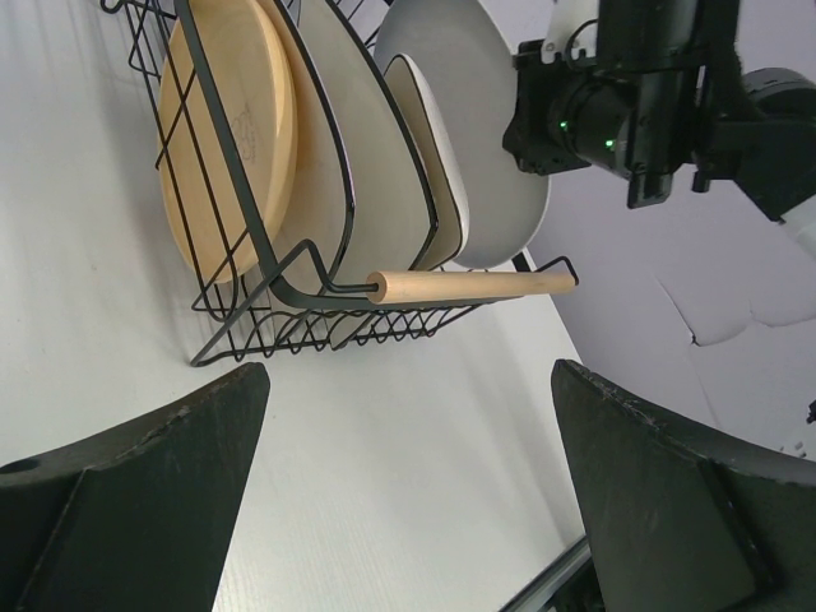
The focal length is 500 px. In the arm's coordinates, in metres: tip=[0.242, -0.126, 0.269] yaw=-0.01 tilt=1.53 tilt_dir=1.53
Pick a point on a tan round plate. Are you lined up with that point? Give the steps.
Tan round plate: pixel (245, 51)
Where the gripper would land, going straight down: (138, 528)
Error right in the picture ≈ -0.064 m, after correcting for the viewing angle (in raw pixels, the point is right of the landing spot)
Error up in the picture ≈ 0.226 m
Picture right, in the arm's axes = (cos(yaw), sin(yaw)) = (cos(-0.01), sin(-0.01)) = (1.000, -0.010)
Picture up, in the arm's axes = (-sin(yaw), cos(yaw)) = (0.010, 1.000)
Move = error right · picture right + error up · picture up = -0.064 · (1.000, -0.010) + 0.226 · (0.010, 1.000) = (-0.062, 0.227) m
New position = tip + move = (0.242, -0.126) + (-0.062, 0.227) = (0.180, 0.101) m
Distance to move = √((-0.062)² + 0.227²) = 0.235 m
Lined up (within 0.02 m)? 0.235 ≥ 0.02, so no
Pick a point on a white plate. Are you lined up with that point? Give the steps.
White plate: pixel (412, 92)
Where the gripper would land, going straight down: (138, 528)
Error right in the picture ≈ 0.038 m
Error up in the picture ≈ 0.252 m
Picture right, in the arm's axes = (cos(yaw), sin(yaw)) = (cos(-0.01), sin(-0.01)) = (1.000, -0.010)
Picture up, in the arm's axes = (-sin(yaw), cos(yaw)) = (0.010, 1.000)
Move = error right · picture right + error up · picture up = 0.038 · (1.000, -0.010) + 0.252 · (0.010, 1.000) = (0.041, 0.252) m
New position = tip + move = (0.242, -0.126) + (0.041, 0.252) = (0.283, 0.126) m
Distance to move = √(0.041² + 0.252²) = 0.255 m
Lined up (within 0.02 m)? 0.255 ≥ 0.02, so no
